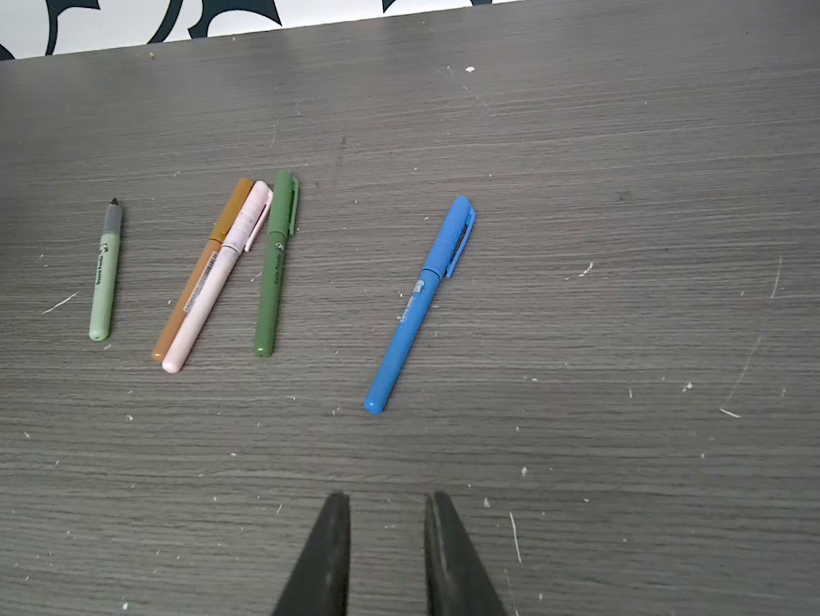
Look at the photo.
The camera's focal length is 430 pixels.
- As the camera sees it, on which side, right or left, is the capped dark green pen located at (276,268) free to be touched without a sideways swipe also catching the uncapped pale green pen located at (104,274)?
= right
- Suppose the image is mirrored so that its top and bottom trade places. Is the capped dark green pen located at (276,268) then on the right or left side?
= left
- Say the uncapped pale green pen located at (104,274) is blown rightward. Does it drift toward the edge or the middle of the image?
= the middle
- Judging by the camera image, is 'the gripper is not to the right of the capped orange-brown pen located at (199,268)' true or false?
= false
- Is the capped orange-brown pen located at (199,268) lost if only the left half of the frame is kept?
= no
